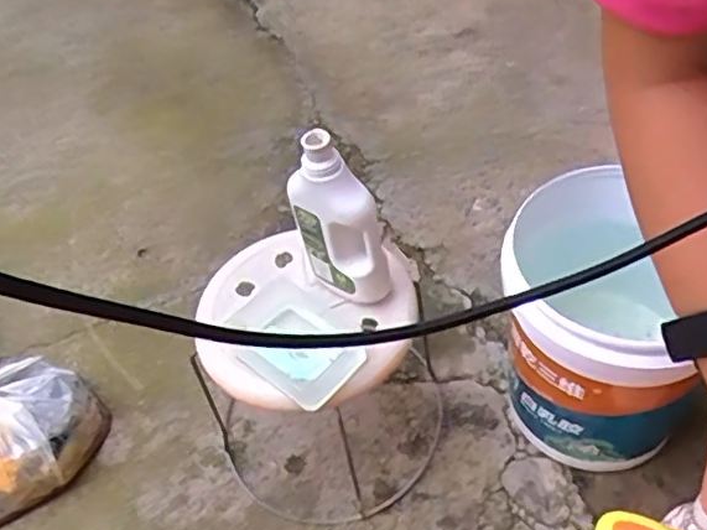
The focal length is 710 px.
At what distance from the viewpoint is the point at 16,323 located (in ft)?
4.466

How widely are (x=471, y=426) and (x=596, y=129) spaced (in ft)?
2.278

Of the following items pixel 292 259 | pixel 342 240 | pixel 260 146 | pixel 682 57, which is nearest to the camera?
pixel 682 57

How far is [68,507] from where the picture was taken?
109.8cm

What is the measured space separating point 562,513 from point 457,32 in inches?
47.28

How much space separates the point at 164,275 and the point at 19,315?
264mm

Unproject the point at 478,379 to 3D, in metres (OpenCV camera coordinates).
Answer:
(0.207, 0.188, 1.159)

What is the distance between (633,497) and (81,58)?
170.4 centimetres

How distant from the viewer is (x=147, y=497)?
109.9 centimetres

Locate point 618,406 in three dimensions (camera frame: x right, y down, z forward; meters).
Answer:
(0.340, 0.181, 0.890)

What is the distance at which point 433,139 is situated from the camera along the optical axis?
1.559 m

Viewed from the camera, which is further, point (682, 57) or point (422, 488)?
point (422, 488)

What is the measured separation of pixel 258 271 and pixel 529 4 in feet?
3.765

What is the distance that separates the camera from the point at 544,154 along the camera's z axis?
1.449 m

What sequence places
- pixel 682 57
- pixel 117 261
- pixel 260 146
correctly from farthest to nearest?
pixel 260 146, pixel 117 261, pixel 682 57

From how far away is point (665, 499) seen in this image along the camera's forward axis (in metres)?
0.979

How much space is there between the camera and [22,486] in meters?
1.061

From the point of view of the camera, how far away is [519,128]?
152.3 cm

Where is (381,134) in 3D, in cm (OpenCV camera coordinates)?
(6.6, -29.5, 161.9)

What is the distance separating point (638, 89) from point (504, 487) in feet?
2.646

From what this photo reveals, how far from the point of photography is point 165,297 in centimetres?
133.8

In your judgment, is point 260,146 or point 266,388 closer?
point 266,388

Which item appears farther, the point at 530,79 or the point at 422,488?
the point at 530,79
